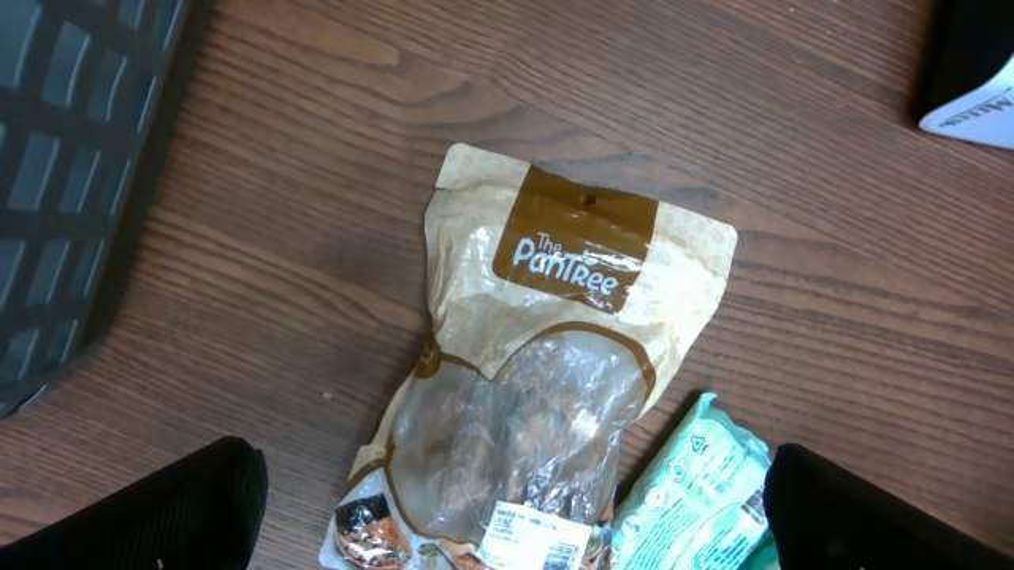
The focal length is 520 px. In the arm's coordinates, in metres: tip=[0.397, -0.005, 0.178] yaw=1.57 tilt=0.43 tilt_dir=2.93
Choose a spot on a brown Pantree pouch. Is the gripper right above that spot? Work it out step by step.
Brown Pantree pouch: pixel (579, 269)
Going straight down, the gripper lands at: (476, 346)
Offset right in the image ≈ 0.049 m
Offset up in the image ≈ 0.036 m
Image right, in the arm's axes = (cos(yaw), sin(yaw)) = (cos(1.57), sin(1.57)) = (0.001, 1.000)
Image up, in the arm's axes = (-sin(yaw), cos(yaw)) = (-1.000, 0.001)
Move = offset right × image right + offset up × image up = 0.049 × (0.001, 1.000) + 0.036 × (-1.000, 0.001) = (-0.036, 0.049) m
Target = tip + move = (0.397, -0.005) + (-0.036, 0.049) = (0.361, 0.044) m
Distance to move = √((-0.036)² + 0.049²) = 0.061 m
Lined up (within 0.02 m)? 0.061 ≥ 0.02, so no
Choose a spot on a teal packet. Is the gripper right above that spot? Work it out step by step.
Teal packet: pixel (691, 521)
Going straight down, the gripper lands at: (476, 346)
Offset right in the image ≈ 0.114 m
Offset up in the image ≈ -0.096 m
Image right, in the arm's axes = (cos(yaw), sin(yaw)) = (cos(1.57), sin(1.57)) = (0.001, 1.000)
Image up, in the arm's axes = (-sin(yaw), cos(yaw)) = (-1.000, 0.001)
Move = offset right × image right + offset up × image up = 0.114 × (0.001, 1.000) + (-0.096) × (-1.000, 0.001) = (0.096, 0.114) m
Target = tip + move = (0.397, -0.005) + (0.096, 0.114) = (0.493, 0.109) m
Distance to move = √(0.096² + 0.114²) = 0.149 m
Lined up (within 0.02 m)? 0.149 ≥ 0.02, so no
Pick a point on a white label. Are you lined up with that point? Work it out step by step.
White label: pixel (529, 540)
Going straight down, the gripper lands at: (476, 346)
Offset right in the image ≈ 0.026 m
Offset up in the image ≈ -0.095 m
Image right, in the arm's axes = (cos(yaw), sin(yaw)) = (cos(1.57), sin(1.57)) = (0.001, 1.000)
Image up, in the arm's axes = (-sin(yaw), cos(yaw)) = (-1.000, 0.001)
Move = offset right × image right + offset up × image up = 0.026 × (0.001, 1.000) + (-0.095) × (-1.000, 0.001) = (0.095, 0.026) m
Target = tip + move = (0.397, -0.005) + (0.095, 0.026) = (0.492, 0.021) m
Distance to move = √(0.095² + 0.026²) = 0.098 m
Lined up (within 0.02 m)? 0.098 ≥ 0.02, so no
